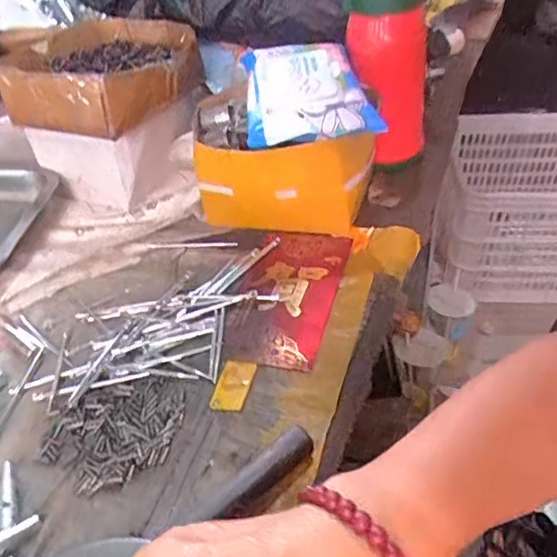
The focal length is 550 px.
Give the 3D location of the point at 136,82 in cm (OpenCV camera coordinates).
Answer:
(-13.3, -18.3, 51.9)

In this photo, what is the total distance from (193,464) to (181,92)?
0.40 m

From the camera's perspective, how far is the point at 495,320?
4.178 ft

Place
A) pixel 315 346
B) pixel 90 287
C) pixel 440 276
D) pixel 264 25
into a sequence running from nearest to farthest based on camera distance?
pixel 315 346 < pixel 90 287 < pixel 264 25 < pixel 440 276

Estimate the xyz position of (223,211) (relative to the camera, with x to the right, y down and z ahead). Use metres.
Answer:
(-0.056, -0.068, 0.560)

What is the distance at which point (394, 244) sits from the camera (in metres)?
0.52

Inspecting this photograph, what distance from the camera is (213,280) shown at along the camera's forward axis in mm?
500

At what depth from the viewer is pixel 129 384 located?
415 mm

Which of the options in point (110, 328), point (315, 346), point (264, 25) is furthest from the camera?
point (264, 25)

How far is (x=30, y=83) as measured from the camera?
20.93 inches

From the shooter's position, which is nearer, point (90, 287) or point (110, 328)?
point (110, 328)

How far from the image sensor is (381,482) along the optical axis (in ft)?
0.77

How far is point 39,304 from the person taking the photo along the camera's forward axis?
50.4 cm

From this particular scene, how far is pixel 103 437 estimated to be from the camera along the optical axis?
382 millimetres

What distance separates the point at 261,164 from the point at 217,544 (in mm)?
342

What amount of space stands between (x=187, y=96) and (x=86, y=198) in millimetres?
163

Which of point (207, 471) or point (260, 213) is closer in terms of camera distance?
point (207, 471)

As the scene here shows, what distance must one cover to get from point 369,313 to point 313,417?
11.2 centimetres

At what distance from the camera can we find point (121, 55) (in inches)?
24.75

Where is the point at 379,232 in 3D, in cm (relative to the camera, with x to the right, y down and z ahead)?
(9.5, -4.3, 52.0)

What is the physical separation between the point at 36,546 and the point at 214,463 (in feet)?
0.38

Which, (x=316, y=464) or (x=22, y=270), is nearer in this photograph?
(x=316, y=464)

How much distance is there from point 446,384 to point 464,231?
0.36 meters
